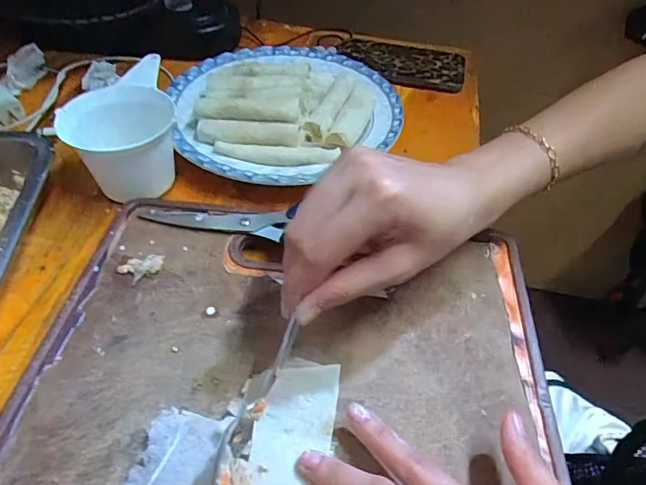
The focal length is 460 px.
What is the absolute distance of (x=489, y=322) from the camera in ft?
0.964

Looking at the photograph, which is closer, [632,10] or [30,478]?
[30,478]

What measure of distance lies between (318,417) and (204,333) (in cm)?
8.8

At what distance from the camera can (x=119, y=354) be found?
10.69 inches

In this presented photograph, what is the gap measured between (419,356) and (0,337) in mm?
264

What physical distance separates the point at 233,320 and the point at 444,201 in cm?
14.9

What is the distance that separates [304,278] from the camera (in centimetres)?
22.1

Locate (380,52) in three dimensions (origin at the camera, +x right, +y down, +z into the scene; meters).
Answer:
(0.070, -0.229, 0.550)

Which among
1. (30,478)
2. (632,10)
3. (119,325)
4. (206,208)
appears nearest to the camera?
(30,478)

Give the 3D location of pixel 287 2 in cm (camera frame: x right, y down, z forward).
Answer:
(-5.7, -38.3, 72.7)

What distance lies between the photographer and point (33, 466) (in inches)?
9.00

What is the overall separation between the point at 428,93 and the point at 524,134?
24.6cm

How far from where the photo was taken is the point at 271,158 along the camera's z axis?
387 millimetres

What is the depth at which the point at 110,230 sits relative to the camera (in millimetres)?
335

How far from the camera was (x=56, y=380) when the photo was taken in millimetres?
258

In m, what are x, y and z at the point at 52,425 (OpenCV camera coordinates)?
(-0.144, 0.097, 0.243)

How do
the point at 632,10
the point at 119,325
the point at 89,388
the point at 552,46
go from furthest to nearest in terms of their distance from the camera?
the point at 552,46 → the point at 632,10 → the point at 119,325 → the point at 89,388

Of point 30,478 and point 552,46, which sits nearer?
point 30,478

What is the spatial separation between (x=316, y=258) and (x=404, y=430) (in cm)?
11.0

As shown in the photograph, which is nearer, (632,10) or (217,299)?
(217,299)

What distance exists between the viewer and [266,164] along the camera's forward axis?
387 millimetres

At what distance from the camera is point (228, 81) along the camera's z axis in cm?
42.5

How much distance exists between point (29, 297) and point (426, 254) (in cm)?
26.7
